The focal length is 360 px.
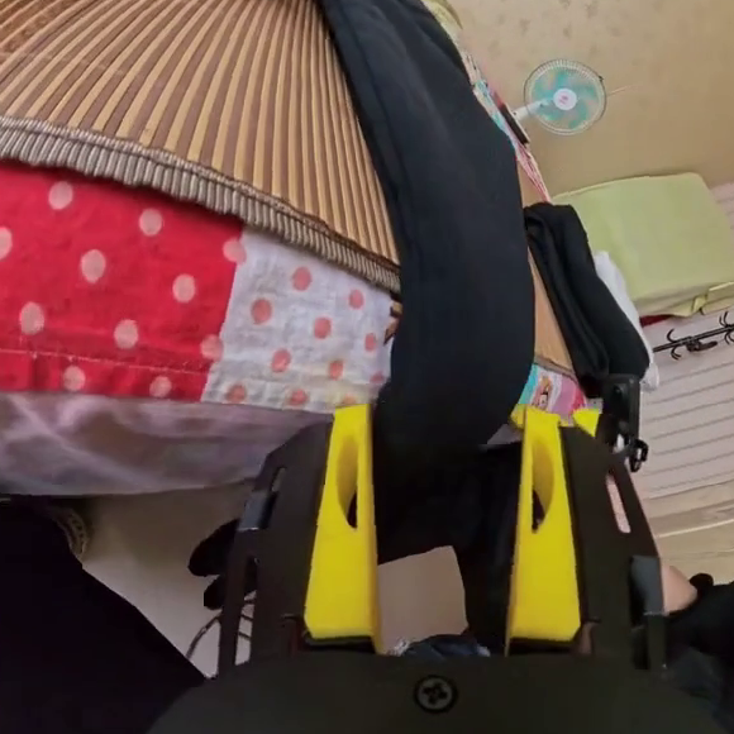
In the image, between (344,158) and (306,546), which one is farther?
(344,158)

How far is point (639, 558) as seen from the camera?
0.06 m

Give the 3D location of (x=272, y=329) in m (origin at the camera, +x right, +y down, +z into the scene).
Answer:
(-0.038, -0.015, 0.144)

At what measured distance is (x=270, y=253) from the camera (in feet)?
0.44

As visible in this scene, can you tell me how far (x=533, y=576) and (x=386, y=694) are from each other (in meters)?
0.04

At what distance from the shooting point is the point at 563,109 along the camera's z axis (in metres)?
1.10

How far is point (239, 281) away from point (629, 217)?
2.31 m

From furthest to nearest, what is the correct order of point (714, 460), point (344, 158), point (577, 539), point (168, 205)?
point (714, 460)
point (344, 158)
point (168, 205)
point (577, 539)

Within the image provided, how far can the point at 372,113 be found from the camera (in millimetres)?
201

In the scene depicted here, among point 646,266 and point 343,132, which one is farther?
point 646,266

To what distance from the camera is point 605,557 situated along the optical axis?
0.06 metres

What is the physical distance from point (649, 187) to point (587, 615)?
2488 millimetres

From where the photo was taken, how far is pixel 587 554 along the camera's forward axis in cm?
5.9

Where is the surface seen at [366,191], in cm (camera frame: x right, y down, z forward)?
(-0.4, -9.5, 18.5)

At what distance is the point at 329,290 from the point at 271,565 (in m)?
0.12

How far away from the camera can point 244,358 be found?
139 mm

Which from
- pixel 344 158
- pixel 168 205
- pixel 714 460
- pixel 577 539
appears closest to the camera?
pixel 577 539

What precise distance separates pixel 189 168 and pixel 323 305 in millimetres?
78

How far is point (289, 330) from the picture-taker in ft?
0.49

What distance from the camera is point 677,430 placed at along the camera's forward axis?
1.63 meters

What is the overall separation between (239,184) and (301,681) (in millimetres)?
141

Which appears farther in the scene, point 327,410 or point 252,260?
point 327,410

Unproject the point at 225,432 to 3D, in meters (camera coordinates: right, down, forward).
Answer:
(-0.068, 0.029, 0.166)
